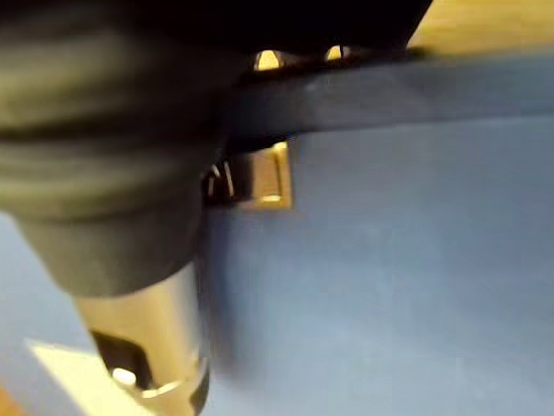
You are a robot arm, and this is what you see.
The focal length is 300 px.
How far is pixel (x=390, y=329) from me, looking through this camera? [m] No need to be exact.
0.10
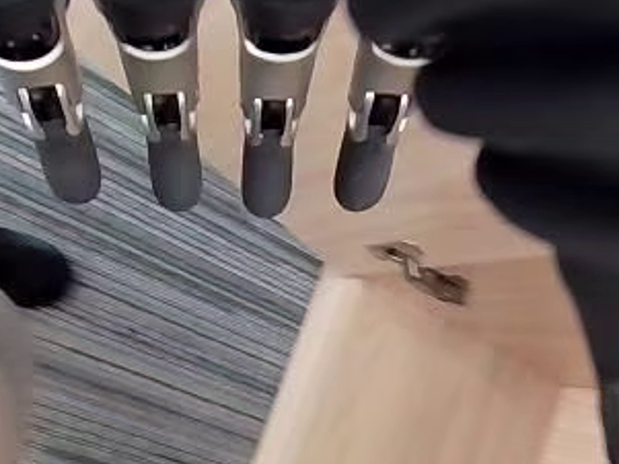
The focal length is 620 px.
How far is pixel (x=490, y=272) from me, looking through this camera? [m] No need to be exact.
0.53
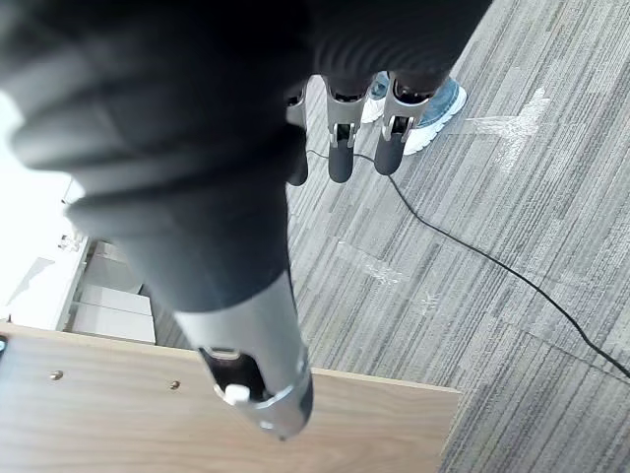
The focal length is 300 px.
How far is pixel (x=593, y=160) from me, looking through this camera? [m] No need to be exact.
0.61
